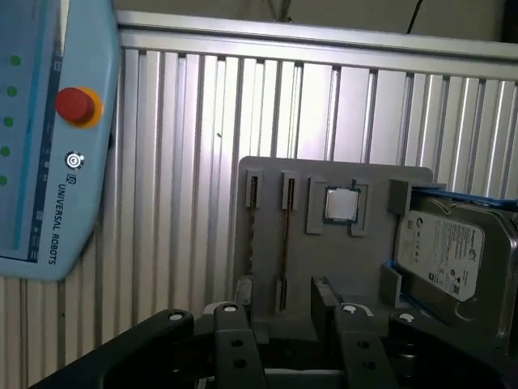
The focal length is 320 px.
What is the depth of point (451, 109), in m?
0.34
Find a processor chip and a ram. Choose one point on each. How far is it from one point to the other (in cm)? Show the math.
Processor chip: pixel (342, 204), depth ≈ 32.5 cm
Ram: pixel (284, 237), depth ≈ 33.6 cm
Difference across the image ≈ 6.8 cm
Depth difference = 33.6 - 32.5 = 1.1 cm
Distance = √(difference across the image² + depth difference²) = √(6.8² + 1.1²) = 6.9 cm
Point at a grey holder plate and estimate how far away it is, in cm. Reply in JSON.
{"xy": [324, 267], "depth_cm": 34.3}
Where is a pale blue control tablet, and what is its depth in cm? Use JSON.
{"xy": [48, 137], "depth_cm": 29.5}
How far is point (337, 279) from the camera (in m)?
0.35
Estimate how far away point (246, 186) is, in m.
0.33
